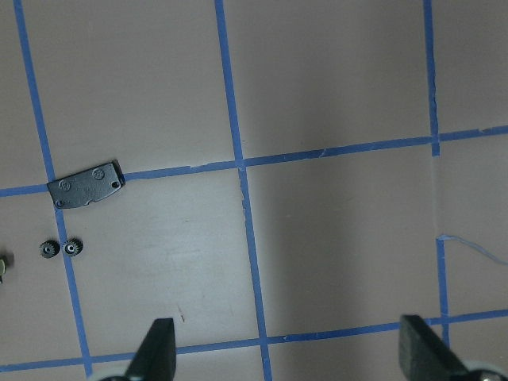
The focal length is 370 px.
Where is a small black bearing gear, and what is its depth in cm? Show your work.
Location: (48, 249)
Opposite edges: (40, 249), (59, 249)
Apparent span = 59 - 40 = 19 px
True span ≈ 2.3 cm
Depth = focal length * true span / apparent span = 370 * 2.3 / 19 = 44.8 cm
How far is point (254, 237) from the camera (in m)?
0.470
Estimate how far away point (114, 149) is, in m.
0.455
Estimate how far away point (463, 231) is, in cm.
47.0
